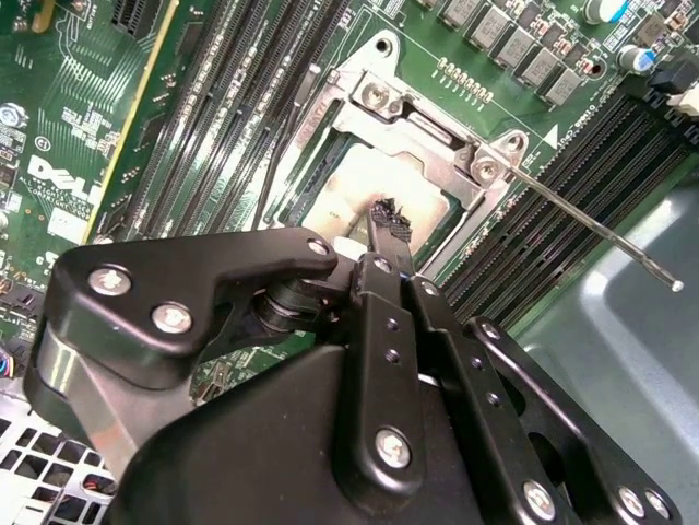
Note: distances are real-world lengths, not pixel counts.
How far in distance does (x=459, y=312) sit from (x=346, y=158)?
0.084 meters

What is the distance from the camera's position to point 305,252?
110 mm

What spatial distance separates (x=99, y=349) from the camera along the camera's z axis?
0.216 feet

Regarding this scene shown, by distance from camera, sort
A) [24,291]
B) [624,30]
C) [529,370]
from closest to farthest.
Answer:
[529,370]
[624,30]
[24,291]

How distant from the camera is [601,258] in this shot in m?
0.176

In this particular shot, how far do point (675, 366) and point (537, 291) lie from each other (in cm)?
5.5

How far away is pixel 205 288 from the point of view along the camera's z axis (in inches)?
3.14

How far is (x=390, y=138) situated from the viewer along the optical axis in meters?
0.142

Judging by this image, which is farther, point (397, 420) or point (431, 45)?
point (431, 45)

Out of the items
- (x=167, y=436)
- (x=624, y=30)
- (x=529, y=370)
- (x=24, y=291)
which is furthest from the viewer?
(x=24, y=291)

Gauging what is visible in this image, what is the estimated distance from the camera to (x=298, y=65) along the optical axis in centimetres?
13.5

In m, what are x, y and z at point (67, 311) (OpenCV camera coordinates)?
(-0.043, 0.008, 0.065)

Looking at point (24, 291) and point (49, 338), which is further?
point (24, 291)

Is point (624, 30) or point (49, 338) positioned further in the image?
point (624, 30)

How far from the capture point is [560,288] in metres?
0.181

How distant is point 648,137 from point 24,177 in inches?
8.69

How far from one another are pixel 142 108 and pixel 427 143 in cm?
8.7

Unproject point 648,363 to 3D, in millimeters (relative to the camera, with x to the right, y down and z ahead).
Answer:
(101, 35, 143)

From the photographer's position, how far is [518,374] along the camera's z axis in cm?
10.8

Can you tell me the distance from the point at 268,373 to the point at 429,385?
0.037 m

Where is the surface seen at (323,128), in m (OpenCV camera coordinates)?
(-0.008, -0.044, 0.145)

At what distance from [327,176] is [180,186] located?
2.06 inches

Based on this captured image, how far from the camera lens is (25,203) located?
159 millimetres
